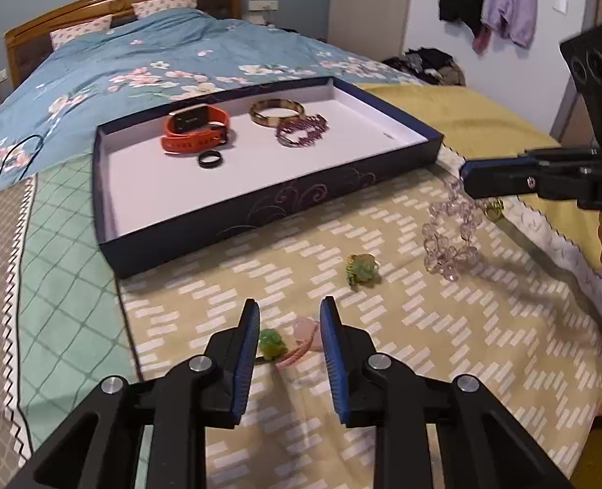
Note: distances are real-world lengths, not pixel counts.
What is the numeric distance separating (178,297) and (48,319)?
9.1cm

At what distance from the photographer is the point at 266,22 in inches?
75.79

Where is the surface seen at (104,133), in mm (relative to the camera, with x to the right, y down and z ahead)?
(-201, -113, 239)

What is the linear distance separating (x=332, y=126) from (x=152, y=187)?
0.197 m

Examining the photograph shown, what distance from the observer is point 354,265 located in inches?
6.50

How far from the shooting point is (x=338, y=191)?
8.47 inches

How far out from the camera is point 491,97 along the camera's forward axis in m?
1.304

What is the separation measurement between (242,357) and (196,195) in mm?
158

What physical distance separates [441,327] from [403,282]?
0.037m

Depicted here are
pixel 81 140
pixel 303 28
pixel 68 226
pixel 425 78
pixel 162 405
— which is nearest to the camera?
pixel 162 405

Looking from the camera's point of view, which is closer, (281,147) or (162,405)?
(162,405)

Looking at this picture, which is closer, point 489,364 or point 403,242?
point 489,364

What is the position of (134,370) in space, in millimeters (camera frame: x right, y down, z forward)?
(-81, 63, 120)

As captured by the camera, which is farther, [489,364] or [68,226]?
[68,226]

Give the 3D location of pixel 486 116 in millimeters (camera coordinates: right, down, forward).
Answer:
(319, -213, 397)

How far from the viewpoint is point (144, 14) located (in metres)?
1.280

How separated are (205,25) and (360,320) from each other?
186.4 cm

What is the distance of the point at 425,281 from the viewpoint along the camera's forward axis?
0.173 m

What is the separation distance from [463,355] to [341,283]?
0.275 feet

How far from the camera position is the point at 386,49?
71.10 inches

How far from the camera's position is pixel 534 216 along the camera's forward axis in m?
0.228

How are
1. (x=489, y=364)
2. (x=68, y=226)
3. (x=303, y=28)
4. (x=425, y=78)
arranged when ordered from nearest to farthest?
1. (x=489, y=364)
2. (x=68, y=226)
3. (x=425, y=78)
4. (x=303, y=28)

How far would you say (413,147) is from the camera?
0.231 meters
